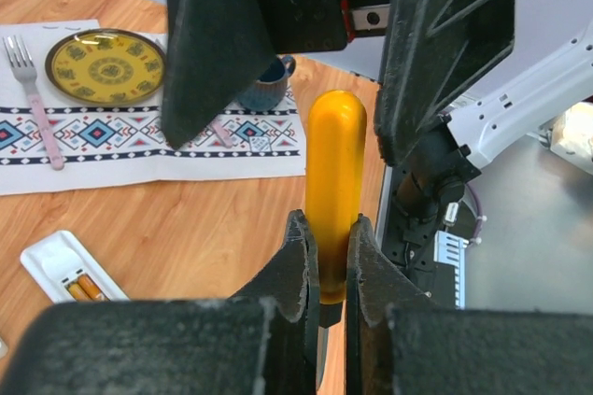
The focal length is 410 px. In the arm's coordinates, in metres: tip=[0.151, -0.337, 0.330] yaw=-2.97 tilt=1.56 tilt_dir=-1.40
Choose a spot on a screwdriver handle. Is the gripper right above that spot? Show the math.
Screwdriver handle: pixel (337, 115)
Going straight down, the gripper lands at: (333, 221)
Error right in the picture ≈ -0.012 m
Error up in the picture ≈ 0.001 m
Picture right, in the arm's axes = (cos(yaw), sin(yaw)) = (cos(-2.97), sin(-2.97)) = (-0.985, -0.171)
Picture up, in the arm's axes = (-sin(yaw), cos(yaw)) = (0.171, -0.985)
Move = error right · picture right + error up · picture up = -0.012 · (-0.985, -0.171) + 0.001 · (0.171, -0.985) = (0.012, 0.001) m
Target = tip + move = (0.151, -0.337) + (0.012, 0.001) = (0.163, -0.336) m
Length of the move = √(0.012² + 0.001²) = 0.012 m
Lined up (within 0.02 m)? 0.012 < 0.02, so yes
